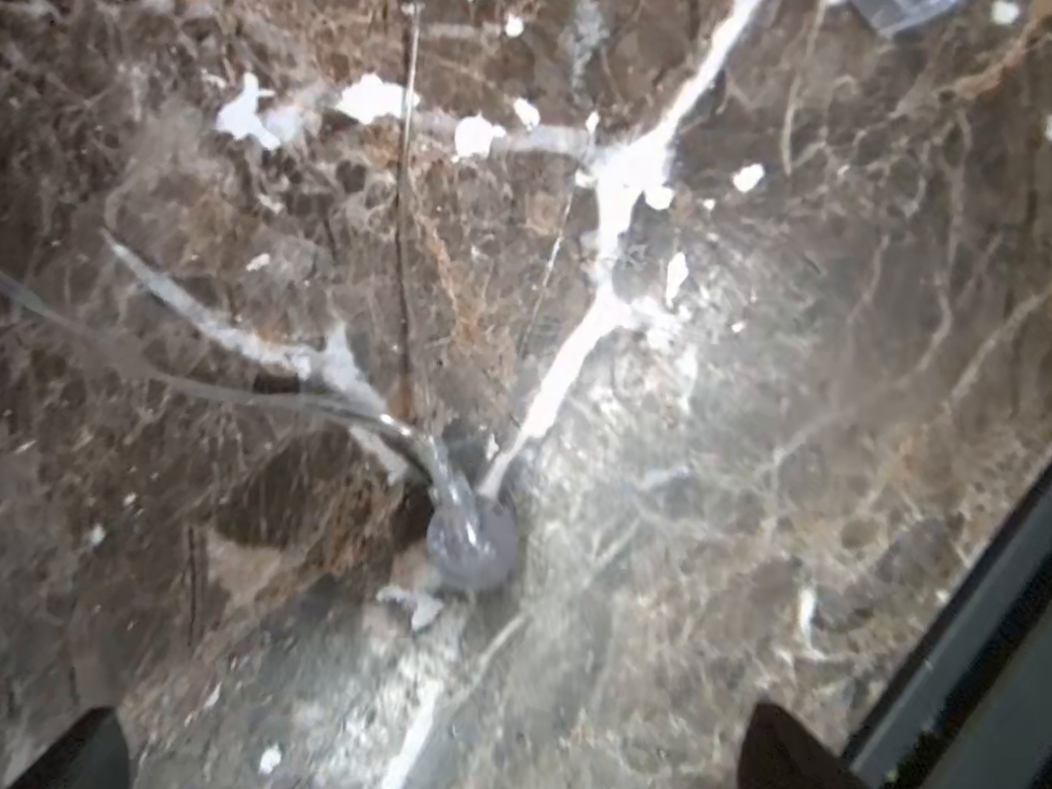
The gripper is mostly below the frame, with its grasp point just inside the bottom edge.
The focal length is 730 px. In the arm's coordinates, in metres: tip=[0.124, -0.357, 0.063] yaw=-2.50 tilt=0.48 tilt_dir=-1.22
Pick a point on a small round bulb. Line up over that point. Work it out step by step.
Small round bulb: at (470, 539)
Where the gripper would land: (392, 606)
Offset right in the image ≈ 0.016 m
Offset up in the image ≈ 0.011 m
Image right, in the arm's axes = (cos(yaw), sin(yaw)) = (cos(-2.50), sin(-2.50)) = (-0.801, -0.598)
Image up, in the arm's axes = (-sin(yaw), cos(yaw)) = (0.598, -0.801)
Move = offset right × image right + offset up × image up = 0.016 × (-0.801, -0.598) + 0.011 × (0.598, -0.801) = (-0.006, -0.018) m
Target = tip + move = (0.124, -0.357) + (-0.006, -0.018) = (0.118, -0.375) m
Distance to move = √((-0.006)² + (-0.018)²) = 0.019 m
Lined up before moving (within 0.02 m)? 0.019 < 0.02, so yes
